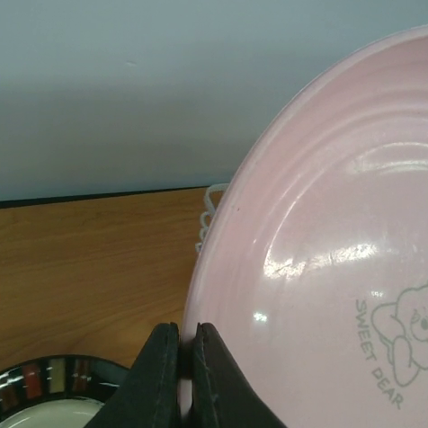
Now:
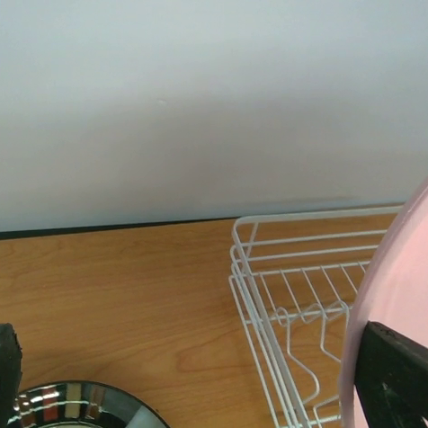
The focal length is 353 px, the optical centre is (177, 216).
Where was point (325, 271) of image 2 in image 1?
hidden
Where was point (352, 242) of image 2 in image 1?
hidden
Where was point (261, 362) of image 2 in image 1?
hidden
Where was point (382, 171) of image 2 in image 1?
hidden
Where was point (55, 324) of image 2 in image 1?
[20, 301]
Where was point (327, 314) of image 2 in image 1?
hidden
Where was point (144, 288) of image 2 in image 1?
[112, 259]
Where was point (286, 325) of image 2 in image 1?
hidden
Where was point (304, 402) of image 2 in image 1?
hidden
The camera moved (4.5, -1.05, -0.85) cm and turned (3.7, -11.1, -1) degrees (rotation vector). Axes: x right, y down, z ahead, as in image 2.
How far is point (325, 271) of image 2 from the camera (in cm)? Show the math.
In image 1: hidden, so can't triangulate
Depth ≈ 50.0 cm
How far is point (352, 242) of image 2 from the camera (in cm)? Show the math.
In image 1: hidden, so can't triangulate
Depth ≈ 54.4 cm
